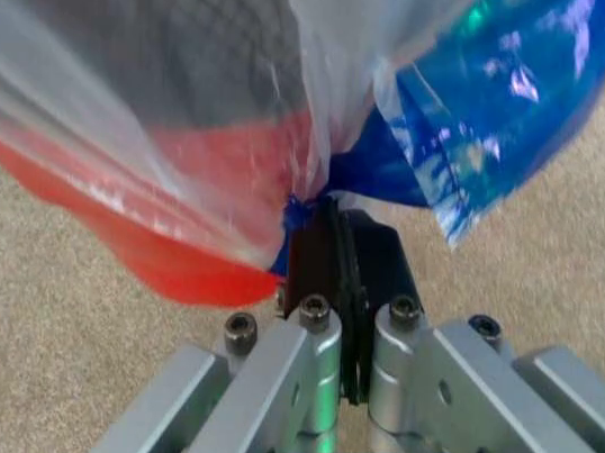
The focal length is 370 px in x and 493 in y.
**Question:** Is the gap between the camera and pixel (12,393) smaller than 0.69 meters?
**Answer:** Yes.

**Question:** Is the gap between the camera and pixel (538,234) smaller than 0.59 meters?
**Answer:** Yes.

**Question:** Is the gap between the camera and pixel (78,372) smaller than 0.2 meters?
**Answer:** No.

